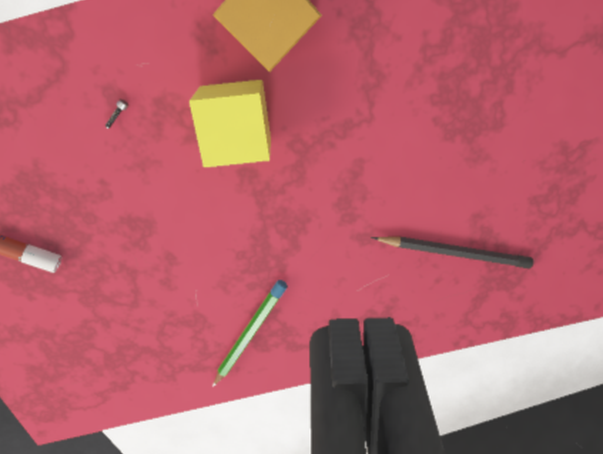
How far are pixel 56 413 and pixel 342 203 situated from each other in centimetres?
34.7

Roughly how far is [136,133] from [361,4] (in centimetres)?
17.9

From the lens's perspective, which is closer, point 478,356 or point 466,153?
point 466,153

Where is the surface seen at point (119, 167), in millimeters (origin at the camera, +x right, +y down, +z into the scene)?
(-134, -43, 372)

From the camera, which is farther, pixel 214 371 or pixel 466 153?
pixel 214 371

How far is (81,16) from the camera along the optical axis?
1.066 feet

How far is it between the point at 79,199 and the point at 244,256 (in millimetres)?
132

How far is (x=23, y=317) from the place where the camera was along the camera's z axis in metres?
0.431

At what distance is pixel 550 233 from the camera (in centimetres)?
40.8

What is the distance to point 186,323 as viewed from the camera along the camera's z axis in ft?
1.440

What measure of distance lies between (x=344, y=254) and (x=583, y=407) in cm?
42.1

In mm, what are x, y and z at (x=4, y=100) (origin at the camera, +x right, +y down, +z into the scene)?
(-202, -86, 348)

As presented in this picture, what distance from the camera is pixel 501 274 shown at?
0.425 m

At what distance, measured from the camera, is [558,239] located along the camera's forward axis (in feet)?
1.347

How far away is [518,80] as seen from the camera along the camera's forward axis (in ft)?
1.147

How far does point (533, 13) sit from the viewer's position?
330 millimetres
